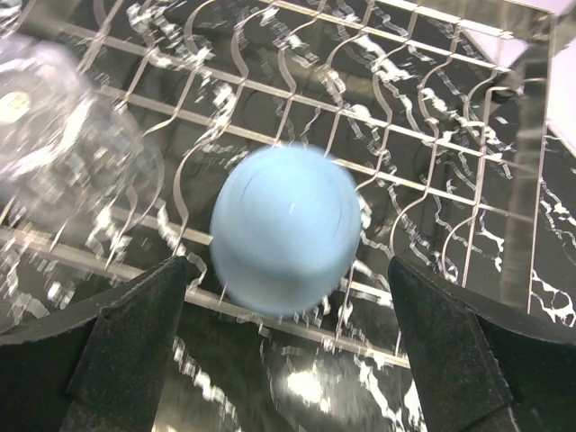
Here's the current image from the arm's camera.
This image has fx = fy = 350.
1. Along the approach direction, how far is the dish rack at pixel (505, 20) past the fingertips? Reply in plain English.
In the gripper's forward direction, the gap from the tips to the dish rack at pixel (505, 20) measures 23.4 centimeters.
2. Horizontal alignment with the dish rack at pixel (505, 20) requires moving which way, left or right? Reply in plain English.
Relative to the end effector, the dish rack at pixel (505, 20) falls on the right.
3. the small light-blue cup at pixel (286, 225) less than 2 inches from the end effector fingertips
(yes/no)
Yes
